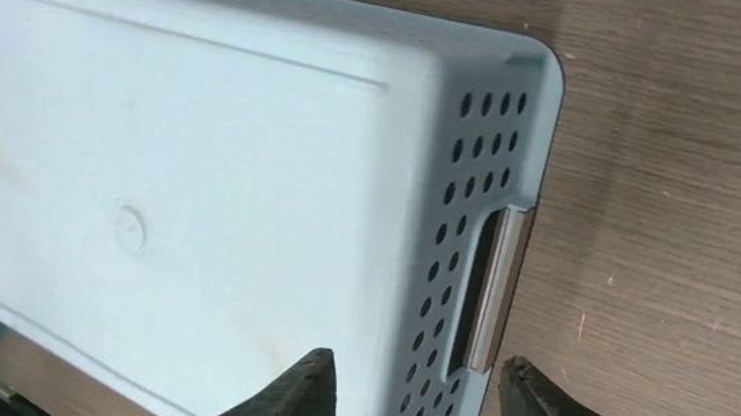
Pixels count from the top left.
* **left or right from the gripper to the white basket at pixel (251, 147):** left
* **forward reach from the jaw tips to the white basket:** 89 mm
